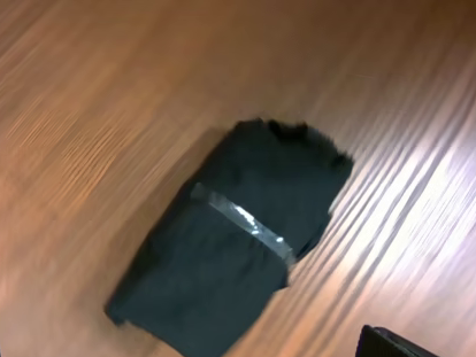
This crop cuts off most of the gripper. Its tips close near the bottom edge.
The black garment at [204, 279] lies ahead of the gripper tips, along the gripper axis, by 0.167 m.
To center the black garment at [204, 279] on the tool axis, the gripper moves 0.013 m to the right and 0.101 m down.
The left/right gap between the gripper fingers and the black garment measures 0.013 m to the right.
